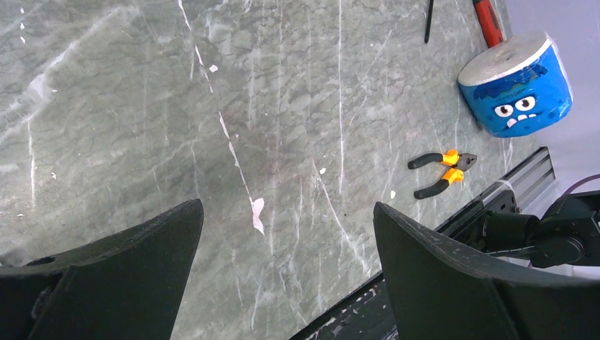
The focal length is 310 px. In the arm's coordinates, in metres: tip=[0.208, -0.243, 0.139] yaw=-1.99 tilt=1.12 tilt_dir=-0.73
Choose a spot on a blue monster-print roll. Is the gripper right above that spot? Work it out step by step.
Blue monster-print roll: at (513, 83)
Spot straight below the gripper: (209, 210)
Offset right in the image ≈ 0.351 m
Offset up in the image ≈ 0.167 m
Image right, in the arm's axes = (cos(yaw), sin(yaw)) = (cos(-1.99), sin(-1.99)) = (-0.407, -0.913)
Image up, in the arm's axes = (-sin(yaw), cos(yaw)) = (0.913, -0.407)
Move = offset right × image right + offset up × image up = 0.351 × (-0.407, -0.913) + 0.167 × (0.913, -0.407) = (0.010, -0.388) m
Goal = tip + move = (0.208, -0.243) + (0.010, -0.388) = (0.218, -0.631) m
Distance to move = √(0.010² + (-0.388)²) = 0.388 m
Lined up (within 0.02 m)? 0.388 ≥ 0.02, so no
